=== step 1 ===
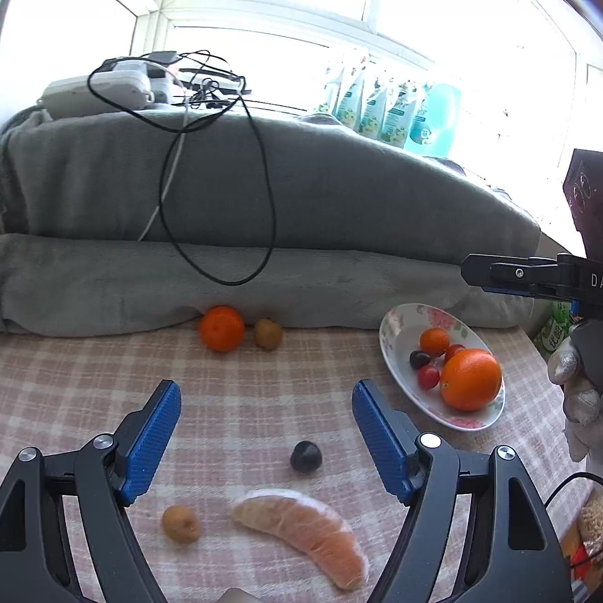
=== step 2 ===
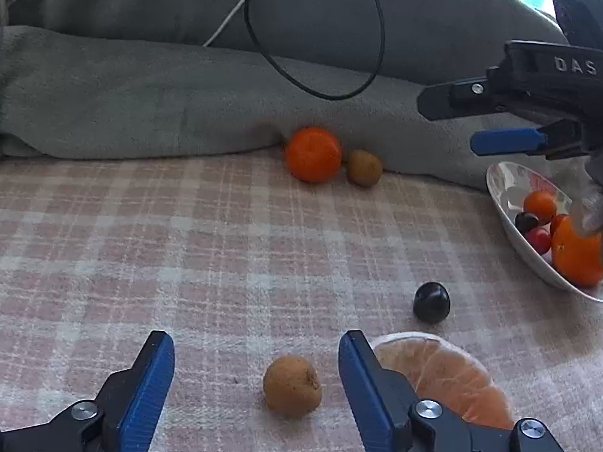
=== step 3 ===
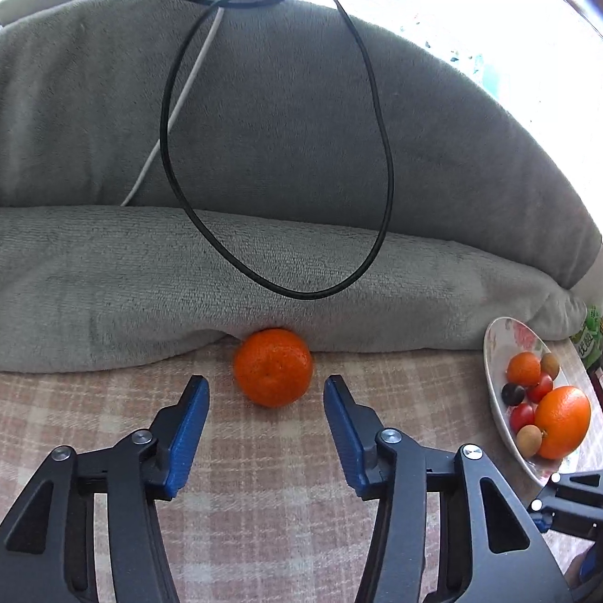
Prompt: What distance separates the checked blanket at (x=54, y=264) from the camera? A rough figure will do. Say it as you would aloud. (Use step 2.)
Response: Seven inches

